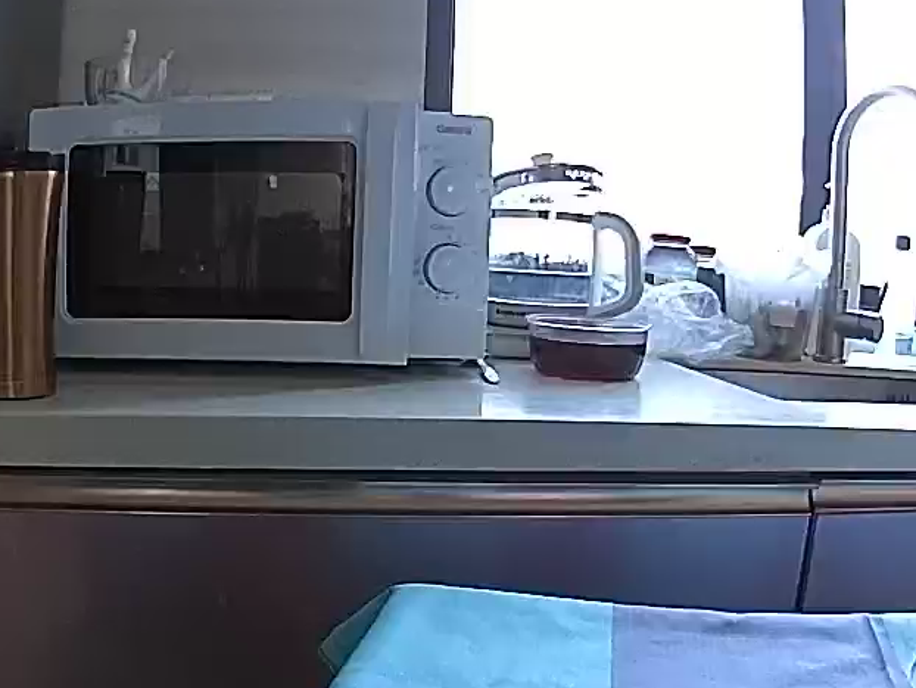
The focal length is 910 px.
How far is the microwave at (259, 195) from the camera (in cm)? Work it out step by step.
Physical span ≈ 24.4 cm
Opposite edges: (255, 360), (262, 98)
Span in pixels = √((262 − 255)² + (360 − 98)²) = 262 px
Distance = focal length × physical span / span in pixels = 910 × 24.4 / 262 = 84.7 cm
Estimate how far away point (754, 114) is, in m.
1.35
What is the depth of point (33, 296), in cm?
68.0
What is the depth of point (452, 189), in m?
0.84
